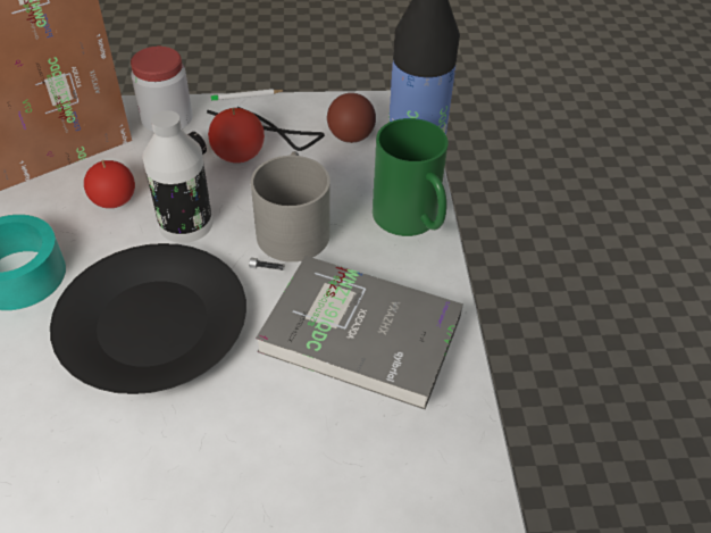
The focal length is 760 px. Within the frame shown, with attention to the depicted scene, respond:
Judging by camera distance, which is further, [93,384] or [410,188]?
[410,188]

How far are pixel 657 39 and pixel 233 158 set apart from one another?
209.8 centimetres

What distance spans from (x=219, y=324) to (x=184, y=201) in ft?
0.496

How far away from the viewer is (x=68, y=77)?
0.920m

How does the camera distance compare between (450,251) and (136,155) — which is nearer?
(450,251)

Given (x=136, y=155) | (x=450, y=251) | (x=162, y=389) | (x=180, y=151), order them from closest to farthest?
1. (x=162, y=389)
2. (x=180, y=151)
3. (x=450, y=251)
4. (x=136, y=155)

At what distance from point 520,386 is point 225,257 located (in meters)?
0.930

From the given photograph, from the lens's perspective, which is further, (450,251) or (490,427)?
(450,251)

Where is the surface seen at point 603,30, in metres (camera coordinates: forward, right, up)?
(2.620, 0.856, 0.815)

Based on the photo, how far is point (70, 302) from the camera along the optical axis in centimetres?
82.1

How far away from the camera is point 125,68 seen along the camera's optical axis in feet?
7.849

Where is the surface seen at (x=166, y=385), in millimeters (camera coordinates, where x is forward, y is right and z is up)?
(750, -186, -117)

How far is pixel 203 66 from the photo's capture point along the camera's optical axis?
241.1 centimetres

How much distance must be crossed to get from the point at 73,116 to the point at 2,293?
0.860ft

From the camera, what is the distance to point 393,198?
2.901ft

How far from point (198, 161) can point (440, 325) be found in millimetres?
320

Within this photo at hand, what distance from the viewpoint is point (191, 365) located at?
774 mm

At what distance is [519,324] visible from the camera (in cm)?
174.1

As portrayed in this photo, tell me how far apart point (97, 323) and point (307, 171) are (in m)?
0.291

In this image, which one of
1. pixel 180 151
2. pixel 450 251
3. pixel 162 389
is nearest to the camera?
pixel 162 389

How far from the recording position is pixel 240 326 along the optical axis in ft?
2.624

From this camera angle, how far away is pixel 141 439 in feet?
2.399

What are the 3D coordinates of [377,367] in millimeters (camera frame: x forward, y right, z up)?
(764, 22, -101)
